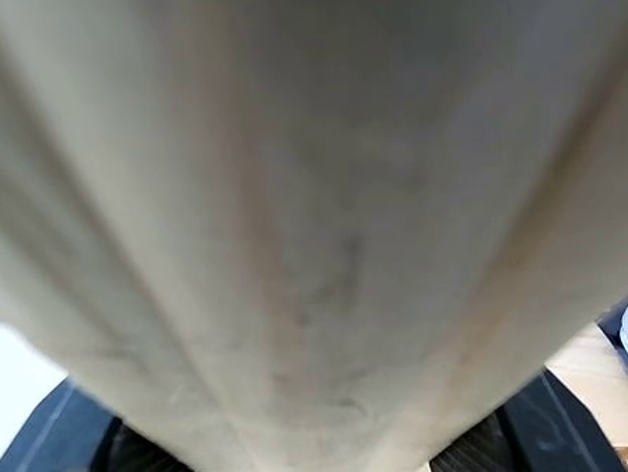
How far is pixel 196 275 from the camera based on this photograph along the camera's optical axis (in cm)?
5.3

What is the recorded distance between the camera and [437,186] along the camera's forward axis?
48 millimetres

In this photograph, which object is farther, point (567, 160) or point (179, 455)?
point (179, 455)

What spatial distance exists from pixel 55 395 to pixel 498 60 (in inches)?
2.95

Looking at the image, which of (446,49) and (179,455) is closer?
(446,49)

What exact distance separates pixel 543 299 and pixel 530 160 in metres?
0.018

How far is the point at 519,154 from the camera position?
0.047 m

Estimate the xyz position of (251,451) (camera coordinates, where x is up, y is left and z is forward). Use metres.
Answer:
(-0.035, 0.010, 0.068)

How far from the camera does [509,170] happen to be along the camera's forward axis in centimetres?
4.7

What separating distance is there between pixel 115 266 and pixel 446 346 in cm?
4.3

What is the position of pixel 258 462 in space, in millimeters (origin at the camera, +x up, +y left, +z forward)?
(-39, 10, 72)

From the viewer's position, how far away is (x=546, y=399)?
63 mm

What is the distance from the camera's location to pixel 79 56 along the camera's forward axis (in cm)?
5.9

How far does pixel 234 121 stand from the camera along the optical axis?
2.02 inches

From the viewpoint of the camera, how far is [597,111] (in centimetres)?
4.7

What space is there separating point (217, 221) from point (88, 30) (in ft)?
0.108

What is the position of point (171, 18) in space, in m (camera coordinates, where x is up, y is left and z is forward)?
(0.029, 0.019, 0.058)

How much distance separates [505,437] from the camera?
5.9cm

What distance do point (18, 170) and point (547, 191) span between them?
62 mm

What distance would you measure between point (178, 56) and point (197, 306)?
1.31 inches
